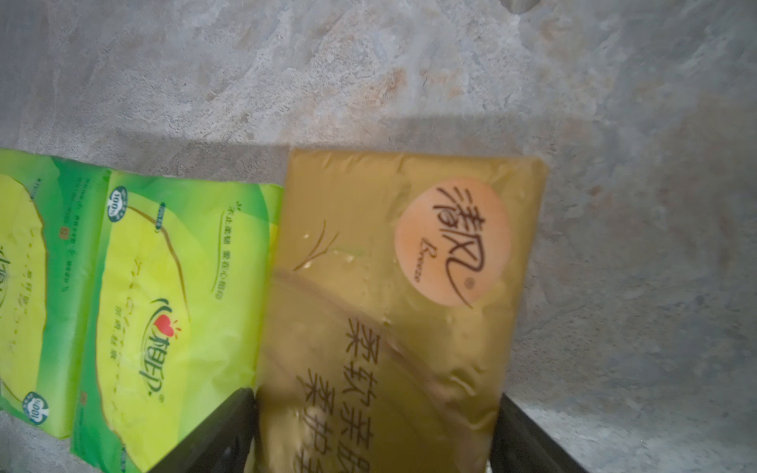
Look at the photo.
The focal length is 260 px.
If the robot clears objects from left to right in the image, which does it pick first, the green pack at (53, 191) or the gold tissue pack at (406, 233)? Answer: the green pack
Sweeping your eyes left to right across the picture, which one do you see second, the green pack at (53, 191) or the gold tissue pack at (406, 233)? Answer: the gold tissue pack
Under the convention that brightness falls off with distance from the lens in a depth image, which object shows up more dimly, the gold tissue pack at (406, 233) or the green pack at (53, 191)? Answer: the green pack
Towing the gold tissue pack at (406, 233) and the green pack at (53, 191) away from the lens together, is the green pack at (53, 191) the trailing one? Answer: no
